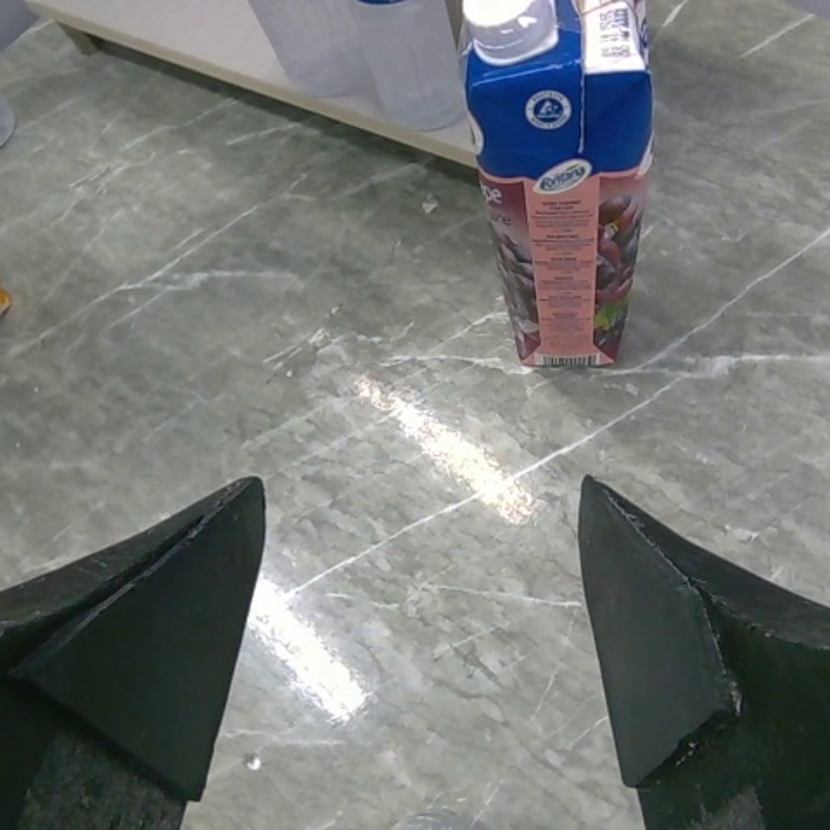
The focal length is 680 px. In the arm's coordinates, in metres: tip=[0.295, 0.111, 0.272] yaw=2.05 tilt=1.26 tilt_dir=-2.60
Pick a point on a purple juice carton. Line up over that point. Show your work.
Purple juice carton: pixel (557, 68)
Where the gripper would land: (530, 612)
Offset right in the picture: about 0.038 m
Offset up in the picture: about 0.155 m
Picture right, in the arm's axes = (cos(yaw), sin(yaw)) = (cos(2.05), sin(2.05)) = (-0.461, 0.887)
Picture up, in the arm's axes = (-sin(yaw), cos(yaw)) = (-0.887, -0.461)
Move = offset right * picture right + offset up * picture up = 0.038 * (-0.461, 0.887) + 0.155 * (-0.887, -0.461) = (-0.155, -0.038) m
Goal = tip + move = (0.295, 0.111) + (-0.155, -0.038) = (0.140, 0.073) m
Distance to move = sqrt((-0.155)^2 + (-0.038)^2) = 0.160 m
Lined up before the move (within 0.02 m)? 0.160 >= 0.02, so no
